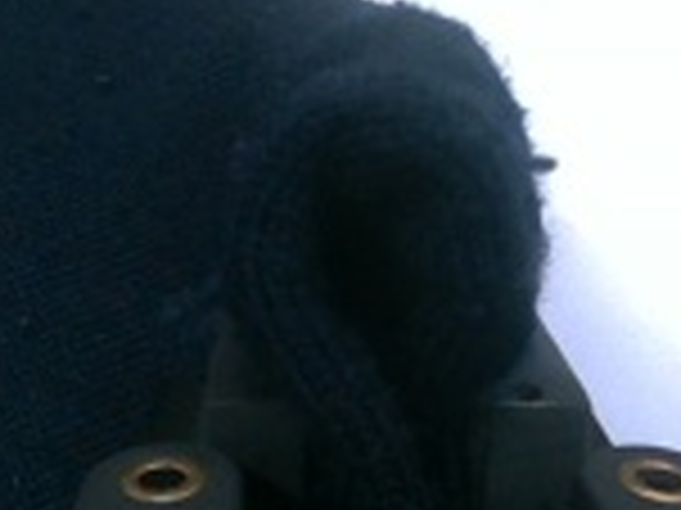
depth gap the spot at pixel (593,115) vs the spot at pixel (593,304) - 23 millimeters
depth reading for the spot at pixel (187,187) - 159 millimeters
the spot at pixel (638,376) range from camera - 135 millimeters
range offset the spot at pixel (60,191) behind the spot at pixel (142,363) - 27 millimeters
lens-to-spot at pixel (678,340) distance - 139 millimeters
Euclidean the spot at pixel (638,376)–the spot at pixel (593,304) - 13 millimeters
